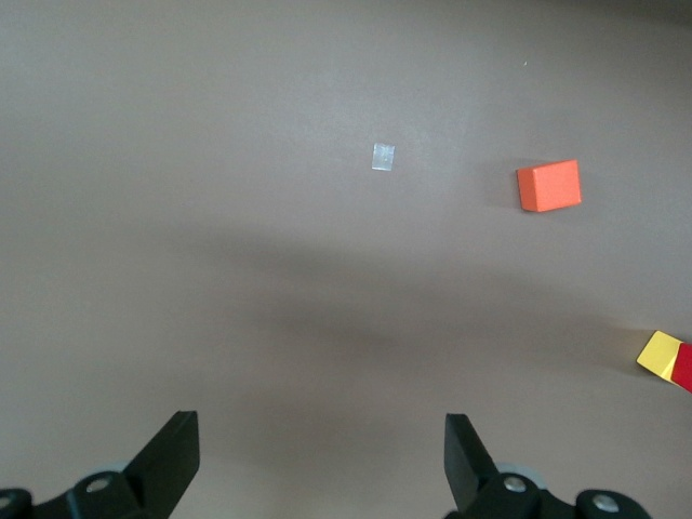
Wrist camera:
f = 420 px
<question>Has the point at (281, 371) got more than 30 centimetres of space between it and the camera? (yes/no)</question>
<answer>Yes.</answer>
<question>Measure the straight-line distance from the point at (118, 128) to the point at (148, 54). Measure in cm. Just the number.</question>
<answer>9.3</answer>
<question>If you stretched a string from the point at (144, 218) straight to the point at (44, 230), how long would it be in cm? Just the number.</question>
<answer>13.0</answer>
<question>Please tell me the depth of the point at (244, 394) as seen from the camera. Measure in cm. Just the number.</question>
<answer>56.4</answer>
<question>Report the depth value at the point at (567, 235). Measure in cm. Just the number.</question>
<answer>51.9</answer>
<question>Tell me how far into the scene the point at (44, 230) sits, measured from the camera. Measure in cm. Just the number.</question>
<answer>52.4</answer>
